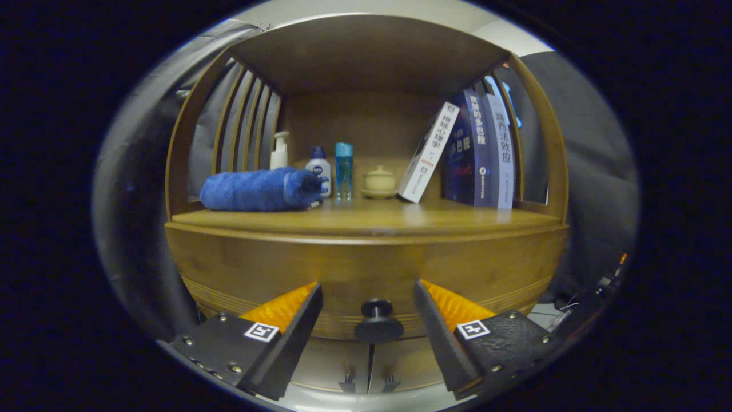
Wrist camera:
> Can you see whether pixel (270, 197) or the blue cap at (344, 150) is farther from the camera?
blue cap at (344, 150)
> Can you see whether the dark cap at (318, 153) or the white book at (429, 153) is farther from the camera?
dark cap
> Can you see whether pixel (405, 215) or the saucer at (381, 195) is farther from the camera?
saucer at (381, 195)
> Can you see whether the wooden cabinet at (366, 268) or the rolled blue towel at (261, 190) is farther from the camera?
rolled blue towel
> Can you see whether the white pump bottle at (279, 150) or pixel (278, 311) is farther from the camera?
white pump bottle at (279, 150)
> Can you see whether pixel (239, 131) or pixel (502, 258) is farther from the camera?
pixel (239, 131)
